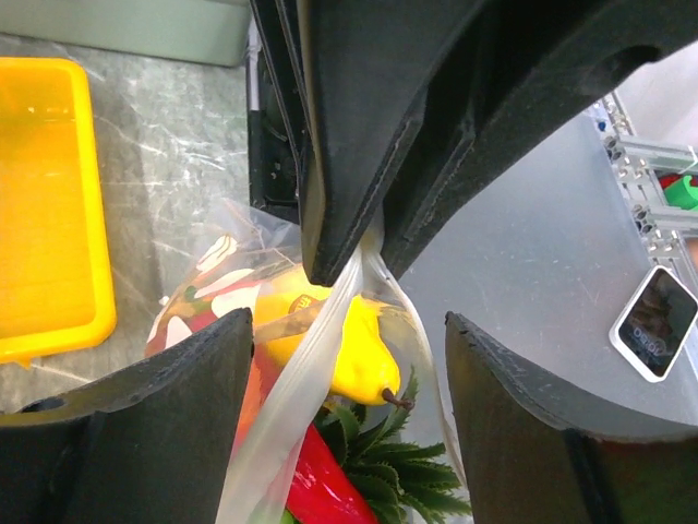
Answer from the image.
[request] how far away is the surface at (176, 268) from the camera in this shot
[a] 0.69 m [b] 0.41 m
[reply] [b] 0.41 m
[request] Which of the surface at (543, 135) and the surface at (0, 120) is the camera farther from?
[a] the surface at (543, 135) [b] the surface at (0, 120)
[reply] [b] the surface at (0, 120)
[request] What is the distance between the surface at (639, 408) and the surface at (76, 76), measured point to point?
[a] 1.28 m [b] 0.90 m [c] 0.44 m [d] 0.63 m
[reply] [d] 0.63 m
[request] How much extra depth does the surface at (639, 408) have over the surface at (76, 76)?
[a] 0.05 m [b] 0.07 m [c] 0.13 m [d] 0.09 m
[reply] [d] 0.09 m
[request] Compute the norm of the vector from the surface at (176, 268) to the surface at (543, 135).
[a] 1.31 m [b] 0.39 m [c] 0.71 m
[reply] [b] 0.39 m
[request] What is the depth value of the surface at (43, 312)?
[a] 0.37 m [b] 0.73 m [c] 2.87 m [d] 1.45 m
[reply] [a] 0.37 m
